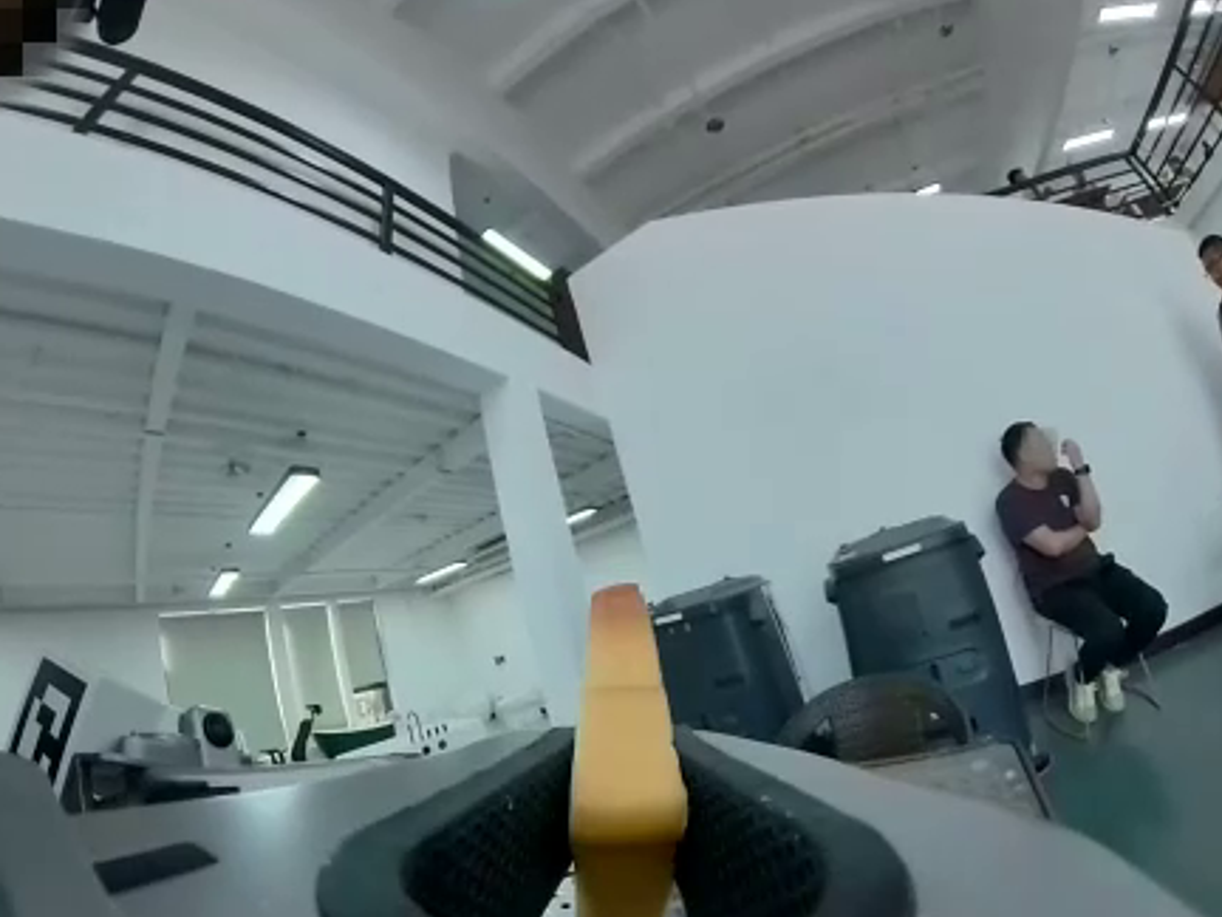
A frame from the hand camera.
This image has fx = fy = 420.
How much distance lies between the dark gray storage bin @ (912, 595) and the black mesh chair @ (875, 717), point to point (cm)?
47.1
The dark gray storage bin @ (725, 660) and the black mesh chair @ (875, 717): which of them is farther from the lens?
dark gray storage bin
